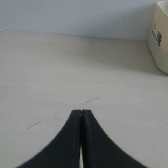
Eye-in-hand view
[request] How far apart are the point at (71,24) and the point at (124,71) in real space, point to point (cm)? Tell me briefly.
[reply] Somewhere around 29 cm.
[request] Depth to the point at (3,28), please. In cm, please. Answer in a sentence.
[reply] I'd say 67 cm.
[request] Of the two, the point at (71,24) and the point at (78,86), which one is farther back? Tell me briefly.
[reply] Looks like the point at (71,24).
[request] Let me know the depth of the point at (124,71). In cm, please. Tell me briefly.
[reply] Estimated at 48 cm.
